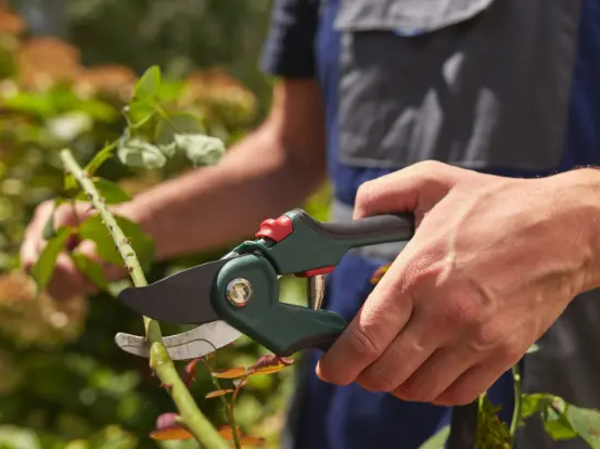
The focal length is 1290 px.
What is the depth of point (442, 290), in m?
0.632
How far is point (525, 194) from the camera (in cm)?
65.8
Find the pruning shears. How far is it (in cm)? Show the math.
Location: (258, 290)
Endpoints: (117, 344), (412, 227)
Apparent span = √((412 - 117)² + (344 - 227)²) = 317 px
Actual span ≈ 16.0 cm
Depth = focal length · actual span / apparent span = 1290 · 16.0 / 317 = 65.1 cm
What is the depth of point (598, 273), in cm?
68.4
